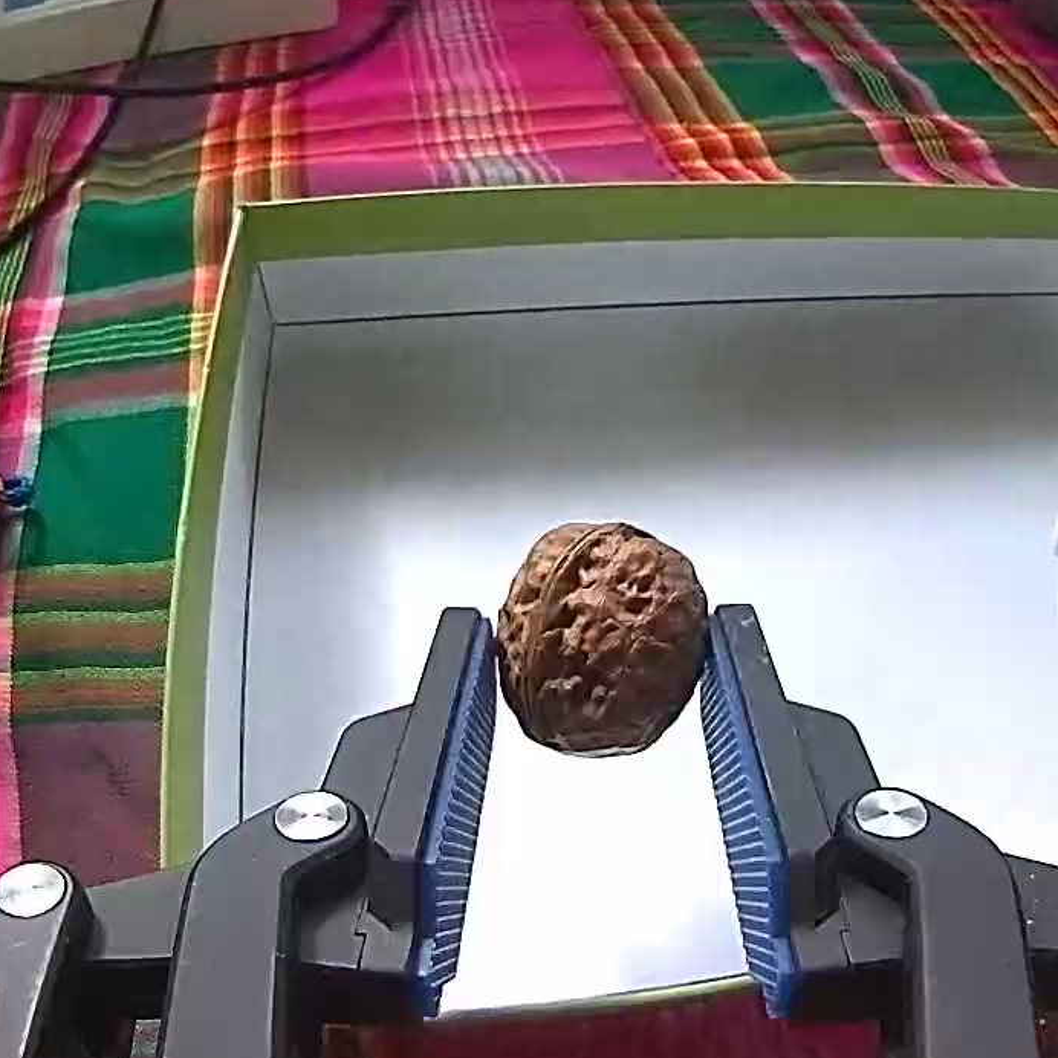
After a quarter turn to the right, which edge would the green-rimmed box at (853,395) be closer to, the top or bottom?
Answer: bottom
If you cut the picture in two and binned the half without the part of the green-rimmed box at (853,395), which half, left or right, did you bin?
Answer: left
